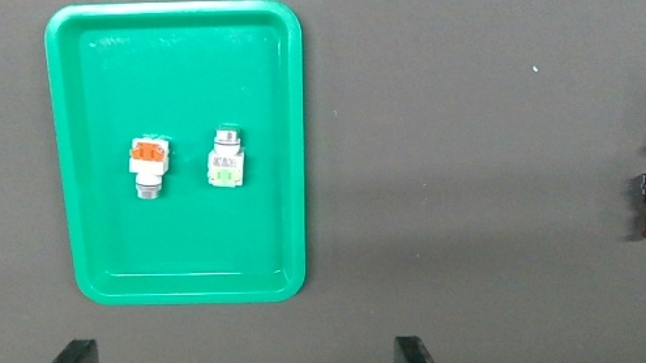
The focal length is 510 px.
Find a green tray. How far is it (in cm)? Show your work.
Location: (174, 71)
Edges: (173, 3), (179, 302)
Apparent size = sqrt((179 - 173)^2 + (302 - 3)^2) = 299 px
True size: about 33.0 cm
Distance from the camera = focal length * true size / apparent size = 510 * 33.0 / 299 = 56.3 cm
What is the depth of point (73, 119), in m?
0.545
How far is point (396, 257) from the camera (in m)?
0.601
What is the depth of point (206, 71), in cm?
54.9
